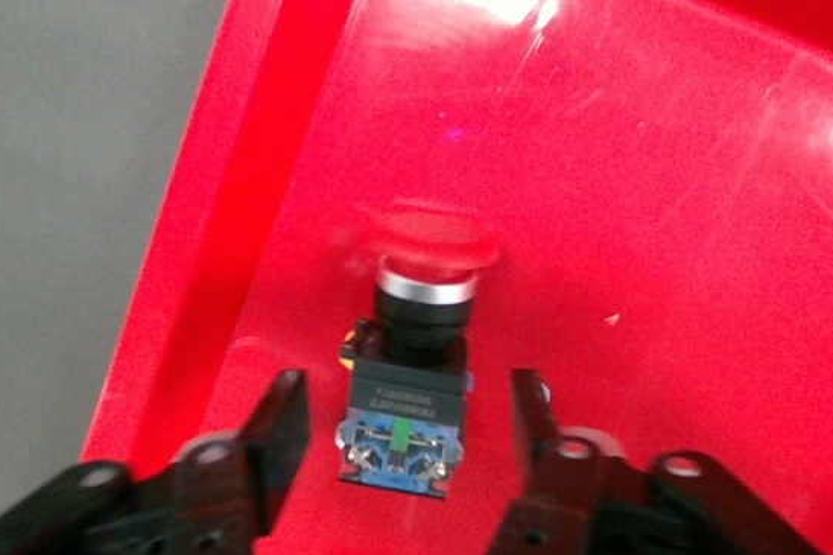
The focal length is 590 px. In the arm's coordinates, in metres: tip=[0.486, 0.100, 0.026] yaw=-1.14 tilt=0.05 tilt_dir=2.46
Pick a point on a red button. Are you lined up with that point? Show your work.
Red button: at (409, 355)
Spot straight below the gripper: (410, 422)
Offset right in the image ≈ 0.000 m
Offset up in the image ≈ 0.020 m
Image right, in the arm's axes = (cos(yaw), sin(yaw)) = (cos(-1.14), sin(-1.14)) = (0.418, -0.909)
Image up, in the arm's axes = (-sin(yaw), cos(yaw)) = (0.909, 0.418)
Move = offset right × image right + offset up × image up = 0.000 × (0.418, -0.909) + 0.020 × (0.909, 0.418) = (0.018, 0.008) m
Goal = tip + move = (0.486, 0.100) + (0.018, 0.008) = (0.504, 0.108) m
Length of the move = √(0.018² + 0.008²) = 0.01970 m
Lined up (within 0.02 m)? 0.01970 < 0.02, so yes
